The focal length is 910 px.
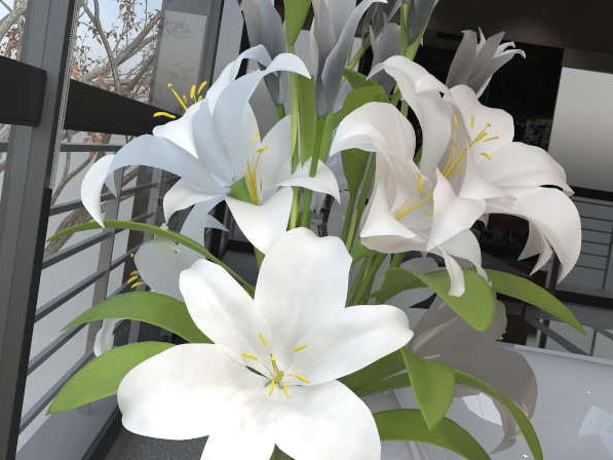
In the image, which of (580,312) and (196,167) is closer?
(196,167)

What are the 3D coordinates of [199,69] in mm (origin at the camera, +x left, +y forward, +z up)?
(668, 5634, 1006)

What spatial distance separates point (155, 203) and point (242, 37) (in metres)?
1.10

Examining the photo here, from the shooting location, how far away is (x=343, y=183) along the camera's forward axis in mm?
983

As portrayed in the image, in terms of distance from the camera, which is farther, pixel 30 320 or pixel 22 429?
pixel 22 429

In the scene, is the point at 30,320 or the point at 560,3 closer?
the point at 30,320

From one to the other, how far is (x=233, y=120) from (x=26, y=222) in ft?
2.76

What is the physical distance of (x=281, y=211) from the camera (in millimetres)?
739

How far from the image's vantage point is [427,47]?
4096mm

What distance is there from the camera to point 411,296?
957 millimetres

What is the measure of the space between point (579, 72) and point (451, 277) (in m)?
3.68

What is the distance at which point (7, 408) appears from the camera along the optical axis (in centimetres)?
150

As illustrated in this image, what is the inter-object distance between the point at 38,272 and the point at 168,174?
3.52 meters

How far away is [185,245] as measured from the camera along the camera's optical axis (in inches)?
30.9

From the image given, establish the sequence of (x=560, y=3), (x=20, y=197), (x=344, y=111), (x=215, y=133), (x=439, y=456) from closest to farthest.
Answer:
1. (x=215, y=133)
2. (x=344, y=111)
3. (x=439, y=456)
4. (x=20, y=197)
5. (x=560, y=3)

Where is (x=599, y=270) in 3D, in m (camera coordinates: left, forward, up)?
(-1.30, 4.20, -0.18)

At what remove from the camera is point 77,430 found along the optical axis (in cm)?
337

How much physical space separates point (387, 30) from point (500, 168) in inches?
7.2

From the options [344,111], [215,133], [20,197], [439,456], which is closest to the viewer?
[215,133]

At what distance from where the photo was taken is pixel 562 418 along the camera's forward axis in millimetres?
2829

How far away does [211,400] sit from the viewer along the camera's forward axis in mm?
686

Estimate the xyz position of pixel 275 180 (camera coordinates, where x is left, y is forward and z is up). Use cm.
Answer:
(3, 81, 4)

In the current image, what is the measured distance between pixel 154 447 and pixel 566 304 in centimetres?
211
